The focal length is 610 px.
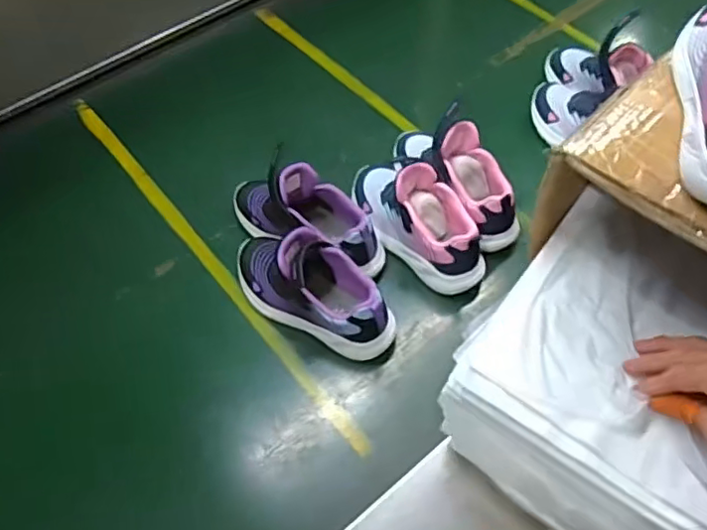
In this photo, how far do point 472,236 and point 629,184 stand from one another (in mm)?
253

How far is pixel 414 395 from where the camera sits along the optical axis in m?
0.666

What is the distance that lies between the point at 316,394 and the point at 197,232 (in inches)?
10.53

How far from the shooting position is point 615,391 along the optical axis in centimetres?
47.7

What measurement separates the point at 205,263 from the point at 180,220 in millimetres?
81

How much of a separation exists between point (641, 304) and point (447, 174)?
283 millimetres

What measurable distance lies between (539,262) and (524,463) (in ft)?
0.564

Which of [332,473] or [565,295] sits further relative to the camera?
[332,473]

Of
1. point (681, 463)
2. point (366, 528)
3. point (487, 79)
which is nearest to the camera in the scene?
point (681, 463)

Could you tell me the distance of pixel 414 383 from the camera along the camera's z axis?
67.0 cm

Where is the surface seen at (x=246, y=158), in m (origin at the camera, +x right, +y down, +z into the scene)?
(-0.166, -0.166, 0.947)

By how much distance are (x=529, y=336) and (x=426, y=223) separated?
243 millimetres

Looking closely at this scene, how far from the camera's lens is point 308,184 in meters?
0.713

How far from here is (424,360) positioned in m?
0.679

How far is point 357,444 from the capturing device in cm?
62.1

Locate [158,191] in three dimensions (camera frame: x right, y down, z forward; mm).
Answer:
(-266, -101, 833)

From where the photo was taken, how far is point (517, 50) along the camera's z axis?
98.4 cm

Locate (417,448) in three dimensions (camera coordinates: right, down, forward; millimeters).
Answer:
(69, 198, 659)

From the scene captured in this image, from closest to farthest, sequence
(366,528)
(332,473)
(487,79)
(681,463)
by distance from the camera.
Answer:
(681,463), (366,528), (332,473), (487,79)

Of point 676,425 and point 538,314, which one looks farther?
point 538,314

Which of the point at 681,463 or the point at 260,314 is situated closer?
the point at 681,463

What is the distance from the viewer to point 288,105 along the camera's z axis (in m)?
1.137

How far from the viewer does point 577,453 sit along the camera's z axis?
18.17 inches
